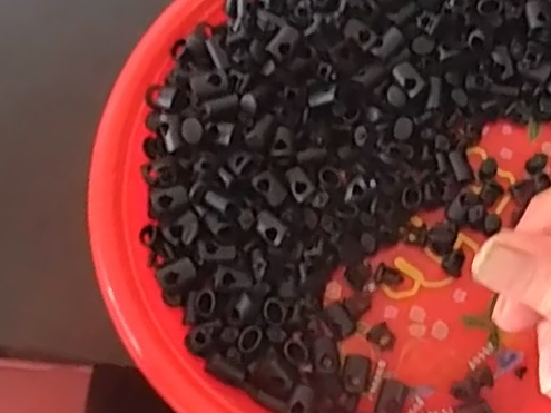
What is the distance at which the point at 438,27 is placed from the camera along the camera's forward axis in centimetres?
30.1

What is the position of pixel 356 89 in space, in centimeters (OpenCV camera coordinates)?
(3.5, -5.0, 30.3)

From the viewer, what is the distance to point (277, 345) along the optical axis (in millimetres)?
287

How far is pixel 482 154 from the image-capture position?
0.994 feet

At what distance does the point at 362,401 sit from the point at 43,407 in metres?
0.600

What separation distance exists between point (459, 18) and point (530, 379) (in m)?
0.154

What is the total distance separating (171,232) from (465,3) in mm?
157

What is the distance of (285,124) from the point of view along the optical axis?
0.302 metres

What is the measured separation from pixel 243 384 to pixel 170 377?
2.7 cm

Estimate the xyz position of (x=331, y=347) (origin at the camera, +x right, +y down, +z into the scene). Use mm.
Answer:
(23, 57, 289)

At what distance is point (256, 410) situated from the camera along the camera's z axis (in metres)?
0.280

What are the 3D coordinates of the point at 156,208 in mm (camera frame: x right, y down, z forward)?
(-46, 1, 303)

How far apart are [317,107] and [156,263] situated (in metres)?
0.092

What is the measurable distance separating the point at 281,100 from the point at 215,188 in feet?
0.150

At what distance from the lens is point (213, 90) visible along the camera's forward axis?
304mm

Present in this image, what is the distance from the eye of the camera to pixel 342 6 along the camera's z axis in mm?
302

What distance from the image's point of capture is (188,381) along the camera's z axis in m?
0.280

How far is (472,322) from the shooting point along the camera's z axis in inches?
11.24
